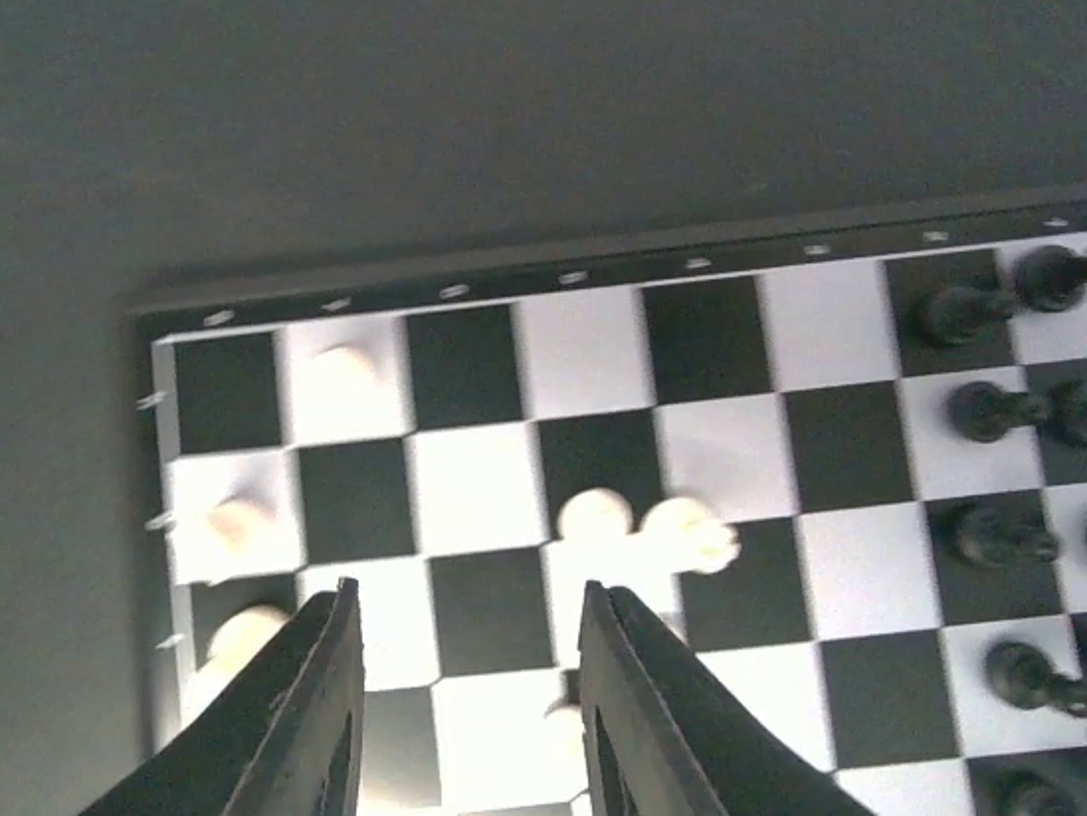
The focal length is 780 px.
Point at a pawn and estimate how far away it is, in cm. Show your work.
Pixel: (987, 412)
Edge pixels: (991, 443), (1004, 391)
Size in pixels = √((1004 − 991)² + (443 − 391)²) = 54 px
Actual size ≈ 1.3 cm
Depth = focal length × actual size / size in pixels = 780 × 1.3 / 54 = 18.8 cm
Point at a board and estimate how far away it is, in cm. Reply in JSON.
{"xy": [745, 369], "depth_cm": 20.0}
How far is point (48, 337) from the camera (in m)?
0.224
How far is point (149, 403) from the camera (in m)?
0.205
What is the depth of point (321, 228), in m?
0.224
